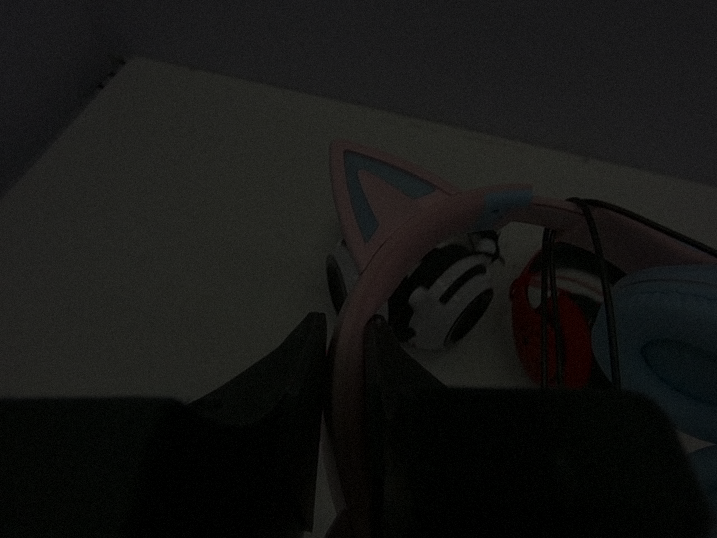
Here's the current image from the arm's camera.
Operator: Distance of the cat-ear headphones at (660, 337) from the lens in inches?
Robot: 7.1 in
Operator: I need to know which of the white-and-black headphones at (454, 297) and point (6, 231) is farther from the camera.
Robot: point (6, 231)
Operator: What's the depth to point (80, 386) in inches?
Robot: 14.7 in
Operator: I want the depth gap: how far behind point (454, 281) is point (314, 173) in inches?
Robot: 6.9 in
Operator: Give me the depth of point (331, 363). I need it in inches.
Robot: 5.0 in
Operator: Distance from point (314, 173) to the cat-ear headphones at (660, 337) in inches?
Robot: 16.3 in
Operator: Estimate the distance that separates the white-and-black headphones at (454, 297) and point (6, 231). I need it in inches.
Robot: 18.0 in
